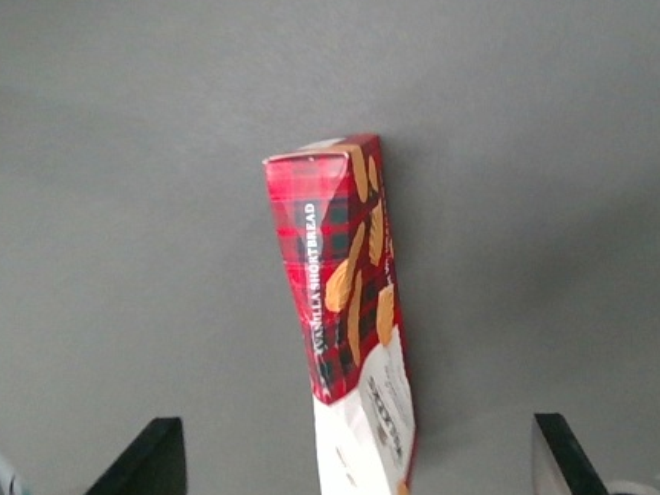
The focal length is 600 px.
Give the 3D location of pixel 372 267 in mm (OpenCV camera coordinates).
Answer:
(25, 11, 344)

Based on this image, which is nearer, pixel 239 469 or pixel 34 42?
pixel 34 42

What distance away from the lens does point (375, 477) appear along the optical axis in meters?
0.310

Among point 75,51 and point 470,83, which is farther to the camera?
point 75,51

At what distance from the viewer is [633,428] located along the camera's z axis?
0.384 meters

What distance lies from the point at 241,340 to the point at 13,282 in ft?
0.552

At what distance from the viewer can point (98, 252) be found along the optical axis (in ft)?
1.406

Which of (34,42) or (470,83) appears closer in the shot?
(470,83)

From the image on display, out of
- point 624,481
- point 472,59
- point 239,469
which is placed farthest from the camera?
point 239,469

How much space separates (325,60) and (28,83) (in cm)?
19.8

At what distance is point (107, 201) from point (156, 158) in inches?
1.85

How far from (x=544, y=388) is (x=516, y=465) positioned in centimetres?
6.1

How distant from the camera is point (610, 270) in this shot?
1.189ft

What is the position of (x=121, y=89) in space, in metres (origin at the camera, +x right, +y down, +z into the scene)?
(-0.134, -0.102, 0.398)

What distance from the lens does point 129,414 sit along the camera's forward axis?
0.456 meters

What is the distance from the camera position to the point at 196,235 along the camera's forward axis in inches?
16.21

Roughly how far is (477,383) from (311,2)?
27.0 cm

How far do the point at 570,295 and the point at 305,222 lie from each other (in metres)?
0.193

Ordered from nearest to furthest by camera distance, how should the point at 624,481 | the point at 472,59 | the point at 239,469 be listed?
the point at 472,59
the point at 624,481
the point at 239,469

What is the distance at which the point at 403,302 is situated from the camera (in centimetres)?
39.6

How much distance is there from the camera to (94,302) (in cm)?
43.9

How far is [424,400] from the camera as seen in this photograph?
0.410 m

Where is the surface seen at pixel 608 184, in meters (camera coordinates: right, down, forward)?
(0.173, -0.039, 0.351)
